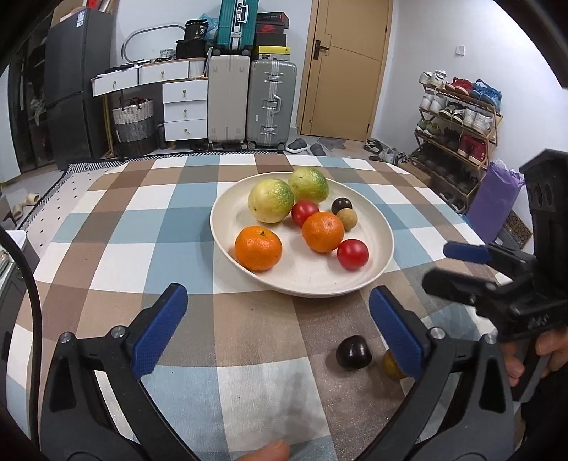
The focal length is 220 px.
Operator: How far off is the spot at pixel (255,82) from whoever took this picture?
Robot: Approximately 145.7 cm.
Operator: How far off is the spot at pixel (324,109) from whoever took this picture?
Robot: Approximately 223.4 cm.
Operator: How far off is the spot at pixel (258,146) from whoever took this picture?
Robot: Approximately 183.2 cm.
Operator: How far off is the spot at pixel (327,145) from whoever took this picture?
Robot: Approximately 222.5 cm.
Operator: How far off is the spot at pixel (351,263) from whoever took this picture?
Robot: Approximately 22.3 cm.
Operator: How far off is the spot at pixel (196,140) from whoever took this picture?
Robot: Approximately 174.5 cm.
